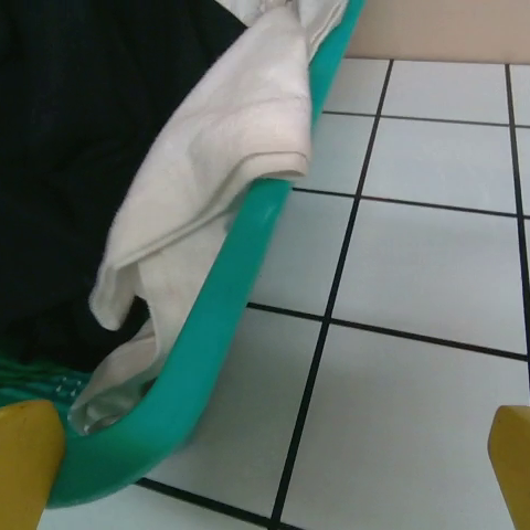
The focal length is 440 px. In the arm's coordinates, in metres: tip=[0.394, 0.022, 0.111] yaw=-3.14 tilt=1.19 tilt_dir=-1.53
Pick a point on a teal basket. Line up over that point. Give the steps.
Teal basket: pixel (216, 342)
Going straight down, the gripper lands at: (293, 528)
Error right in the picture ≈ -0.015 m
Error up in the picture ≈ 0.022 m
Picture right, in the arm's axes = (cos(yaw), sin(yaw)) = (cos(-3.14), sin(-3.14)) = (-1.000, -0.002)
Picture up, in the arm's axes = (-sin(yaw), cos(yaw)) = (0.002, -1.000)
Move = error right × picture right + error up × picture up = -0.015 × (-1.000, -0.002) + 0.022 × (0.002, -1.000) = (0.015, -0.022) m
Goal = tip + move = (0.394, 0.022) + (0.015, -0.022) = (0.409, 0.000) m
Distance to move = √(0.015² + (-0.022)²) = 0.027 m
Already lined up (within 0.02 m)? 0.027 ≥ 0.02, so no
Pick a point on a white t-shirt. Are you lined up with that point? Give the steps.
White t-shirt: pixel (216, 198)
Going straight down, the gripper lands at: (293, 528)
Error right in the picture ≈ -0.019 m
Error up in the picture ≈ 0.075 m
Picture right, in the arm's axes = (cos(yaw), sin(yaw)) = (cos(-3.14), sin(-3.14)) = (-1.000, -0.002)
Picture up, in the arm's axes = (-sin(yaw), cos(yaw)) = (0.002, -1.000)
Move = error right × picture right + error up × picture up = -0.019 × (-1.000, -0.002) + 0.075 × (0.002, -1.000) = (0.019, -0.075) m
Goal = tip + move = (0.394, 0.022) + (0.019, -0.075) = (0.413, -0.053) m
Distance to move = √(0.019² + (-0.075)²) = 0.077 m
Lined up (within 0.02 m)? 0.077 ≥ 0.02, so no
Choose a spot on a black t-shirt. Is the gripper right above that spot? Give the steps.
Black t-shirt: pixel (28, 142)
Going straight down, the gripper lands at: (293, 528)
Error right in the picture ≈ -0.109 m
Error up in the picture ≈ 0.129 m
Picture right, in the arm's axes = (cos(yaw), sin(yaw)) = (cos(-3.14), sin(-3.14)) = (-1.000, -0.002)
Picture up, in the arm's axes = (-sin(yaw), cos(yaw)) = (0.002, -1.000)
Move = error right × picture right + error up × picture up = -0.109 × (-1.000, -0.002) + 0.129 × (0.002, -1.000) = (0.109, -0.129) m
Goal = tip + move = (0.394, 0.022) + (0.109, -0.129) = (0.503, -0.107) m
Distance to move = √(0.109² + (-0.129)²) = 0.169 m
Lined up (within 0.02 m)? 0.169 ≥ 0.02, so no
